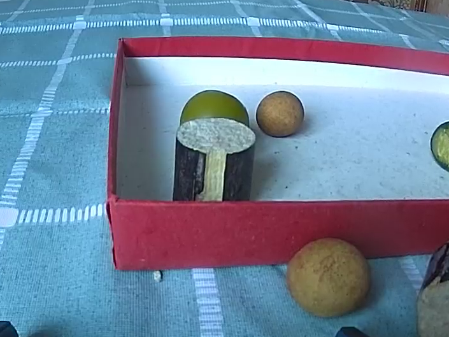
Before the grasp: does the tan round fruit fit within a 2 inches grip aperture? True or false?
true

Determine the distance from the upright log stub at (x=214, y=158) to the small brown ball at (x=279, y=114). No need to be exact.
The vector from the upright log stub to the small brown ball has a length of 3 inches.

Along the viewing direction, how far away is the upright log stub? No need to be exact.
From the viewpoint of this photo, the upright log stub is 7 inches away.

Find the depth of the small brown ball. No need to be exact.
In camera coordinates, the small brown ball has a depth of 10 inches.

